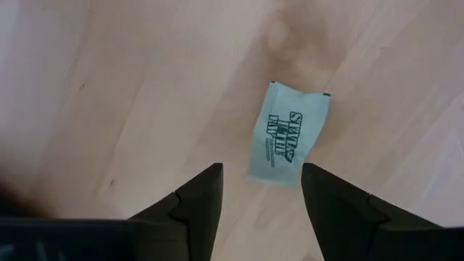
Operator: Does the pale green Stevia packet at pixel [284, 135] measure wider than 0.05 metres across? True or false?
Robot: false
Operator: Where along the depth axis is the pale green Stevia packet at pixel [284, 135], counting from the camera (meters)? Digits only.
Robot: 0.133
